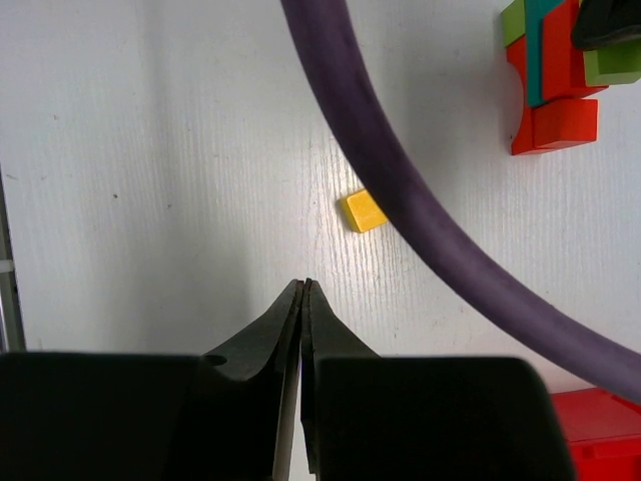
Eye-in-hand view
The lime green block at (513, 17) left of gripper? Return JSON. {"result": false}
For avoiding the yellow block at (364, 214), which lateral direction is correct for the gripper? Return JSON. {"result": "left"}
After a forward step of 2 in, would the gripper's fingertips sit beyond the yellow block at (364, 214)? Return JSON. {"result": false}
